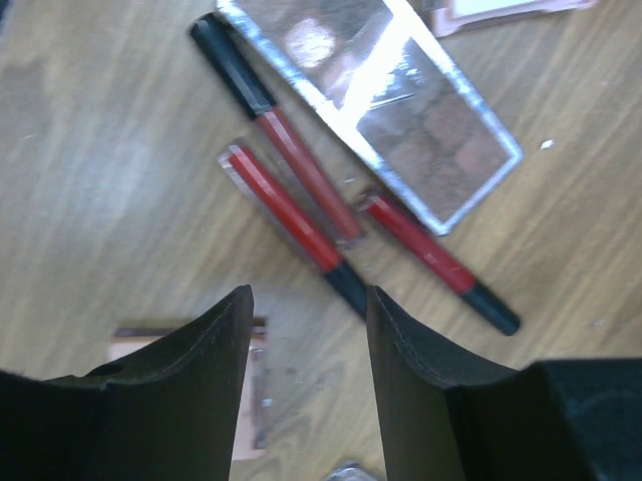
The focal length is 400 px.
From where this photo was taken, how far away is the wooden table at (100, 150)?
A) 24 centimetres
B) 6 centimetres
C) 10 centimetres
D) 15 centimetres
Answer:
D
Camera-to-spot at pixel (509, 287) range?
A) 20 centimetres
B) 85 centimetres
C) 41 centimetres
D) 10 centimetres
Answer:
A
Okay, the spot at pixel (302, 35) versus the spot at pixel (559, 43): which one's closer to the camera?
A) the spot at pixel (302, 35)
B) the spot at pixel (559, 43)
Answer:
A
What's the 3D distance the mirrored brown eyeshadow palette at (401, 110) to the wooden table at (100, 150)?
A) 31 centimetres
B) 19 centimetres
C) 12 centimetres
Answer:
C
